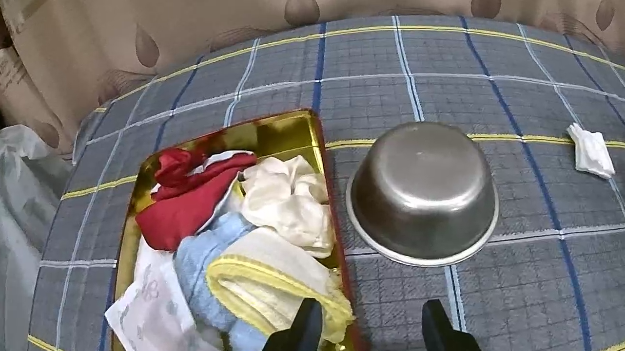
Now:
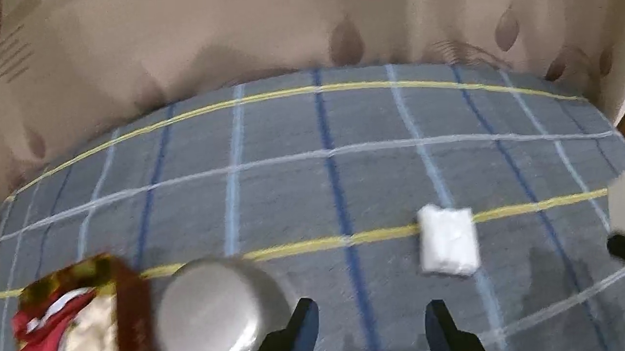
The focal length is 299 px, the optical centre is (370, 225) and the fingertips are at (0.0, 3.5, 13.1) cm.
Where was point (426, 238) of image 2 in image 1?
[578, 146]
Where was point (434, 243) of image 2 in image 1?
[585, 148]
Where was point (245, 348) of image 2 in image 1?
[477, 193]
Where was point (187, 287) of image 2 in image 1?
[411, 139]
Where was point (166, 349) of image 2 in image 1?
[390, 190]
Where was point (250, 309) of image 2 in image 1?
[479, 163]
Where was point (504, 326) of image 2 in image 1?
out of view
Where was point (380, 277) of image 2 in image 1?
[549, 168]
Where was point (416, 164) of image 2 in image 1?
[555, 99]
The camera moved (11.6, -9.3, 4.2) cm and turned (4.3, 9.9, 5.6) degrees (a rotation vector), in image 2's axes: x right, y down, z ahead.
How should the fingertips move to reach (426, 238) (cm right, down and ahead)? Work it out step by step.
In image 1: (578, 146)
Lens distortion: too large to triangulate
Depth ≈ 23.8 cm
Right of the camera = (x - centre x) × depth / focal length = (426 - 370) × 23.8 / 299 = 4.5 cm
Down from the camera = (y - centre y) × depth / focal length = (238 - 225) × 23.8 / 299 = 1.0 cm
From the fingertips = (right, down, depth) - fingertips = (4.5, 1.0, 23.8) - (0.0, 3.5, 13.1) = (4.5, -2.5, 10.7) cm
If I closed now, would that point be between the fingertips? no
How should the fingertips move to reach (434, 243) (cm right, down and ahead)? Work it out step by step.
In image 1: (585, 148)
Lens distortion: too large to triangulate
Depth ≈ 23.3 cm
Right of the camera = (x - centre x) × depth / focal length = (434 - 370) × 23.3 / 299 = 5.0 cm
Down from the camera = (y - centre y) × depth / focal length = (243 - 225) × 23.3 / 299 = 1.4 cm
From the fingertips = (right, down, depth) - fingertips = (5.0, 1.4, 23.3) - (0.0, 3.5, 13.1) = (5.0, -2.1, 10.2) cm
If I closed now, would that point be between the fingertips? no
